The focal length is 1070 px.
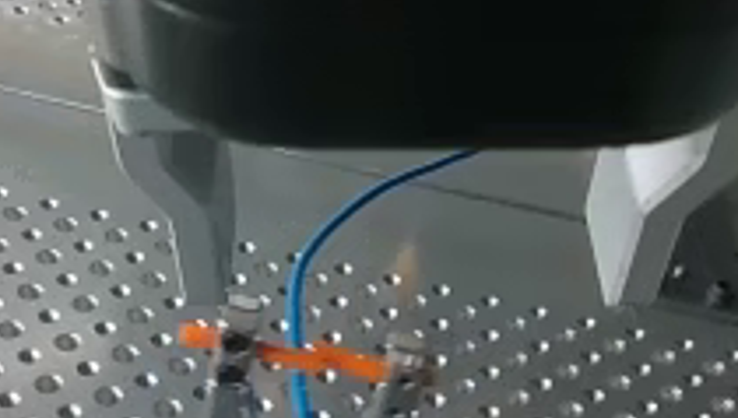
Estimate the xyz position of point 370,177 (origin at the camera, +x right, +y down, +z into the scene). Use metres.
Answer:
(0.001, -0.014, 0.478)

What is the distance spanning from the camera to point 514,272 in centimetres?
44.6

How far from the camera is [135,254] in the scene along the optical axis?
40.8 cm

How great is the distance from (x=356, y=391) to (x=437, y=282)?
0.073 meters

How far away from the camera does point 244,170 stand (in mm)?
462

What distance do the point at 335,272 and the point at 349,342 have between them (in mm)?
39

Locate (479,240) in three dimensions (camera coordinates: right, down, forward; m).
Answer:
(0.047, 0.014, 0.457)

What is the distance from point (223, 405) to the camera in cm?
16.6

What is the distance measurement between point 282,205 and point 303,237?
0.068ft

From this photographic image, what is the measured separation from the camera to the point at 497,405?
0.383 meters

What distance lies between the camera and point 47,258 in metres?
0.400

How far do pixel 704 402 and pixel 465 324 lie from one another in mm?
94

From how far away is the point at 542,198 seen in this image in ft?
1.613

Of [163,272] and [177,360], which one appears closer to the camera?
[177,360]

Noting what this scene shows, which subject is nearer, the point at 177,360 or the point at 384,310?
the point at 177,360

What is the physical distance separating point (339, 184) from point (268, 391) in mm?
128

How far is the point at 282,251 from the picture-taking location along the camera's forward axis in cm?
42.5

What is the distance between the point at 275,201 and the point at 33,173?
0.100 m

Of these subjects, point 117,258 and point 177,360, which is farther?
point 117,258

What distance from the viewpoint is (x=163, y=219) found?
0.425 m

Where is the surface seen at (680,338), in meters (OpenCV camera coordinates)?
(0.125, 0.052, 0.433)
